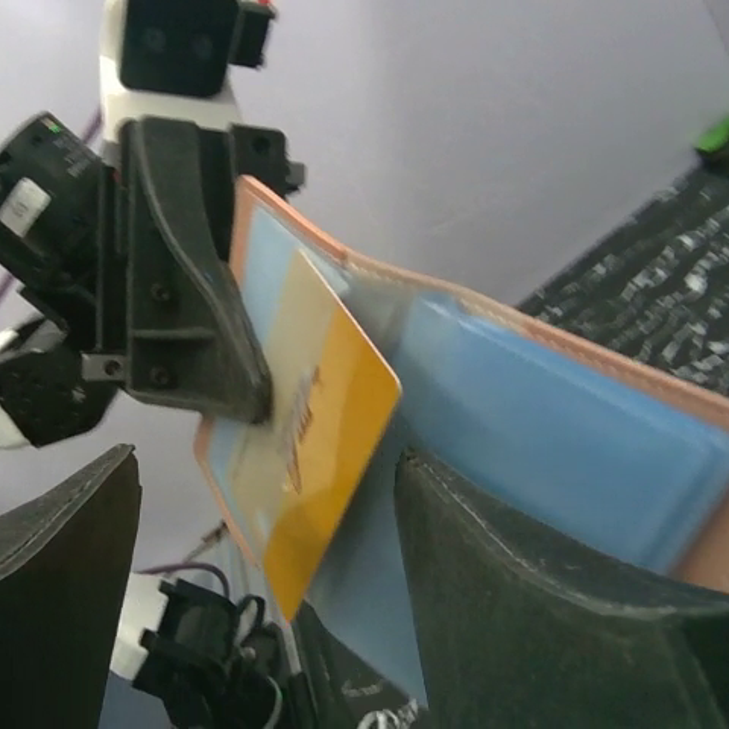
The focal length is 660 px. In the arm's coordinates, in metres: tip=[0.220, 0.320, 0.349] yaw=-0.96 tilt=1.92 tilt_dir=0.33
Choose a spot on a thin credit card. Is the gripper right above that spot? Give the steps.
Thin credit card: at (302, 454)
Where the gripper would land: (328, 523)
Error right in the picture ≈ 0.003 m
Error up in the picture ≈ 0.014 m
Picture right, in the arm's axes = (cos(yaw), sin(yaw)) = (cos(-0.96), sin(-0.96)) = (0.574, -0.819)
Picture up, in the arm's axes = (-sin(yaw), cos(yaw)) = (0.819, 0.574)
Move = error right × picture right + error up × picture up = 0.003 × (0.574, -0.819) + 0.014 × (0.819, 0.574) = (0.013, 0.006) m
Target = tip + move = (0.220, 0.320) + (0.013, 0.006) = (0.233, 0.326) m
Length of the move = √(0.013² + 0.006²) = 0.014 m
Lined up (within 0.02 m)? 0.014 < 0.02, so yes
